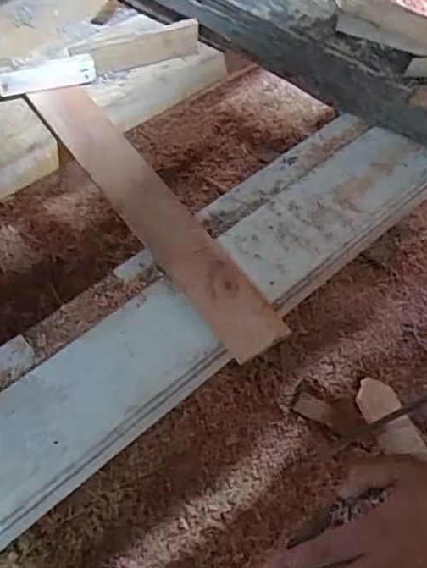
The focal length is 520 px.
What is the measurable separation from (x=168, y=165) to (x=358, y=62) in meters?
0.60

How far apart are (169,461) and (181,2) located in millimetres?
628

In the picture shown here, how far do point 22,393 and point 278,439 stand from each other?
0.49m

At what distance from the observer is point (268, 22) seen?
1.858 ft

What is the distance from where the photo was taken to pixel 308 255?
0.52m

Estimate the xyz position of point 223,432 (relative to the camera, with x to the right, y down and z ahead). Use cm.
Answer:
(1.5, 23.0, 80.6)

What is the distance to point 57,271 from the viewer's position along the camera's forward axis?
0.94 metres

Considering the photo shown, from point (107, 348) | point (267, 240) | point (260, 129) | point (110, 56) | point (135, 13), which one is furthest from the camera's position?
point (260, 129)

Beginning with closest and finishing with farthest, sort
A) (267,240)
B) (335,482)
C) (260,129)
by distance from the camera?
1. (267,240)
2. (335,482)
3. (260,129)

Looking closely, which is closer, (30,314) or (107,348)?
(107,348)

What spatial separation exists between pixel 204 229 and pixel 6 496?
0.976 ft

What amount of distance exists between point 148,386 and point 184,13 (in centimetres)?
44.4

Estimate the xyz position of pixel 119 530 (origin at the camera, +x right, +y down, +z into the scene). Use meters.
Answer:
(-0.138, 0.364, 0.772)

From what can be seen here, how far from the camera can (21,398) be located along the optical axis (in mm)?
449

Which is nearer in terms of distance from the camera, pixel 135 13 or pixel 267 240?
pixel 267 240

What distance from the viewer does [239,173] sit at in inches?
43.46

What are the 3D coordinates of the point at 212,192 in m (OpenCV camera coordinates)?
(-0.003, -0.190, 1.081)

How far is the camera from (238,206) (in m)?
0.55

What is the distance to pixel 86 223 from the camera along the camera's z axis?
992mm

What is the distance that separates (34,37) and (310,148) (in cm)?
38.3

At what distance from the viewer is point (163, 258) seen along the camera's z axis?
1.681 feet

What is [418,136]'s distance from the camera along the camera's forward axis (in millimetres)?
588

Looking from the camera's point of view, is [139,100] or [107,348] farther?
[139,100]
